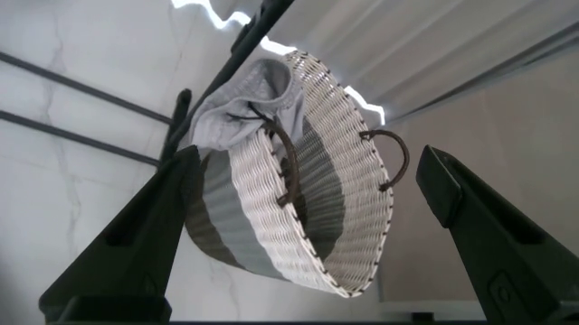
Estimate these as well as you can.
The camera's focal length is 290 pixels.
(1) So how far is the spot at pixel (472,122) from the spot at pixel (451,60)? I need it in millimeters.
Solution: Roughly 353 mm.
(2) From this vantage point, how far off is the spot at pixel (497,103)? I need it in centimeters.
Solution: Roughly 113.3 cm.
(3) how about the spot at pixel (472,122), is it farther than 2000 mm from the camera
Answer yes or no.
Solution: No.
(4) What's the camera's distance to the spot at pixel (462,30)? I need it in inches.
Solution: Roughly 47.5 in.
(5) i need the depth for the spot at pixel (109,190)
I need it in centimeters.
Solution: Roughly 74.5 cm.
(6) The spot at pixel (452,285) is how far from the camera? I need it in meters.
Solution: Roughly 0.999 m.
